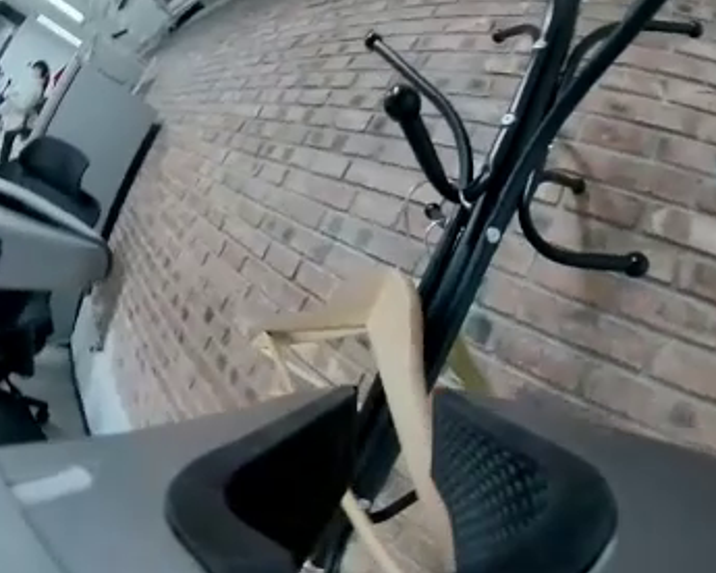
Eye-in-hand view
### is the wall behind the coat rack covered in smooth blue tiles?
no, the wall behind it is brick.

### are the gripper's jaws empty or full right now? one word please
full

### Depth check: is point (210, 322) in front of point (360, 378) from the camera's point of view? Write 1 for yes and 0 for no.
0

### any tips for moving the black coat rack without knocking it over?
grip it by the main pole rather than a hook, and keep it upright as you move it.

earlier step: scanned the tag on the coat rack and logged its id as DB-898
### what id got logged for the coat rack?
the id logged for the coat rack was DB-898.

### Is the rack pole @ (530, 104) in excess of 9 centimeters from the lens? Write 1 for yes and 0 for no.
1

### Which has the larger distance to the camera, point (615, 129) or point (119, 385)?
point (119, 385)

